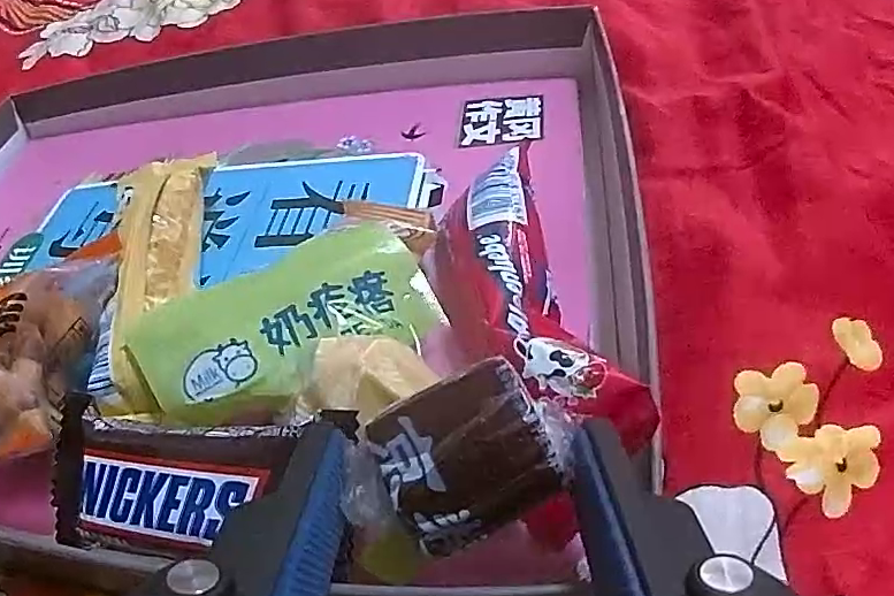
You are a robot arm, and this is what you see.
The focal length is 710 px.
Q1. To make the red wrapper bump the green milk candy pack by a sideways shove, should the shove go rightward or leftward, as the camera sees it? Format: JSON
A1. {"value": "leftward"}

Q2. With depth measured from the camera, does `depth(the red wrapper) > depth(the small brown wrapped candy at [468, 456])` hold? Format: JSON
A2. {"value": "yes"}

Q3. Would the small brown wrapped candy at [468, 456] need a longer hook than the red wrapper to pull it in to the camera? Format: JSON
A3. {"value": "no"}

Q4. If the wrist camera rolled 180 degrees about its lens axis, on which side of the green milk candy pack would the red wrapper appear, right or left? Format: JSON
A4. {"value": "left"}

